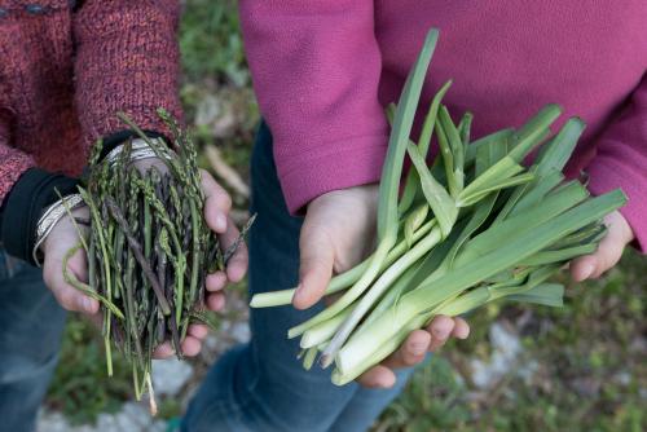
> The silver bracelet @ (53, 220) is how far from the camera? Give it in metres.
0.946 metres or so.
> If I'm looking through this camera, how far away is point (51, 4)? Give it in metres.
Roughly 0.979 metres from the viewpoint.
> Please compute the straight-line distance between the silver bracelet @ (53, 220) and point (449, 248). Give it in metres.
Around 0.334 metres.
